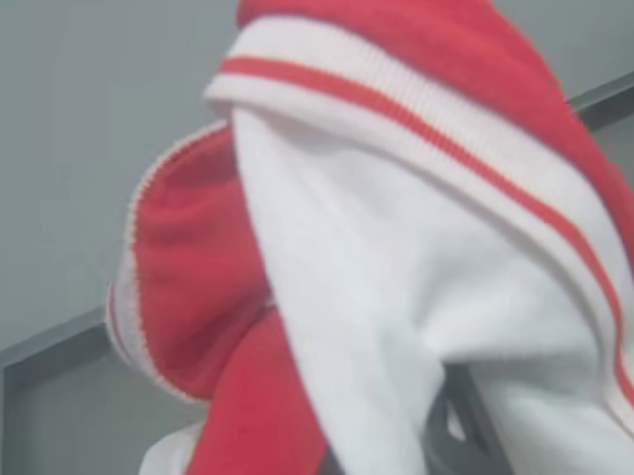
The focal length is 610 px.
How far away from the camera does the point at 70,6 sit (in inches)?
17.94

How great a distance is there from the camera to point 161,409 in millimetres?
605

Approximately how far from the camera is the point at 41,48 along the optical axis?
46.7cm

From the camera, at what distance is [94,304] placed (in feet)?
2.048

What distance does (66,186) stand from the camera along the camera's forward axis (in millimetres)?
539

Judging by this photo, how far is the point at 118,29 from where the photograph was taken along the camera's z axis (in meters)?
0.476

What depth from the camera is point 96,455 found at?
23.19 inches

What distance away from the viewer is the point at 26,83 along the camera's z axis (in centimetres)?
47.8
